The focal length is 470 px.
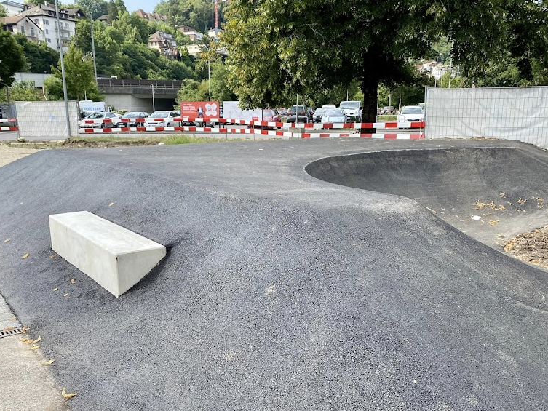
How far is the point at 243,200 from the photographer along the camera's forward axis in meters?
5.51

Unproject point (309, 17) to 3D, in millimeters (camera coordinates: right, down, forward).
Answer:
(1196, -6324, 15616)

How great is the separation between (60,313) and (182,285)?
4.90ft

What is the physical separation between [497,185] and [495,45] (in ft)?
20.0

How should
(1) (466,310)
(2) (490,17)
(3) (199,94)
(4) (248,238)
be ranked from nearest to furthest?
(1) (466,310) < (4) (248,238) < (2) (490,17) < (3) (199,94)

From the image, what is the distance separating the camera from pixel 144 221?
20.0ft

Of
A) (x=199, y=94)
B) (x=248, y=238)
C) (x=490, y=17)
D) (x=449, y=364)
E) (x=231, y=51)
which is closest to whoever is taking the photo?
(x=449, y=364)

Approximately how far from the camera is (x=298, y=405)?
3.09 metres

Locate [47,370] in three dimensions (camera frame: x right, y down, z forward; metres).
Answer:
(-2.00, 1.46, 4.12)

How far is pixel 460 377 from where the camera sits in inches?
124

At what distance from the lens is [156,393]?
3501 mm

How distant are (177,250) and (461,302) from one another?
9.75ft

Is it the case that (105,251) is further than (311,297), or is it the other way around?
(105,251)

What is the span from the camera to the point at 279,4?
1458 cm

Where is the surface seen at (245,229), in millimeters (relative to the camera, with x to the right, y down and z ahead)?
(-305, 258, 5004)

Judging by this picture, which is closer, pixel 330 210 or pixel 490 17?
pixel 330 210

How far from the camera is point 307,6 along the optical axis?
1544cm

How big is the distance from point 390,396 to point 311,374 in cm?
55

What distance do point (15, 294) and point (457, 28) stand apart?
14650mm

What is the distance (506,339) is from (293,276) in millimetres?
1777

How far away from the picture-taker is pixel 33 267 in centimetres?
632

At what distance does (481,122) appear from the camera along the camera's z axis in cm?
1531

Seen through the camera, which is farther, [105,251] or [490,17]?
[490,17]
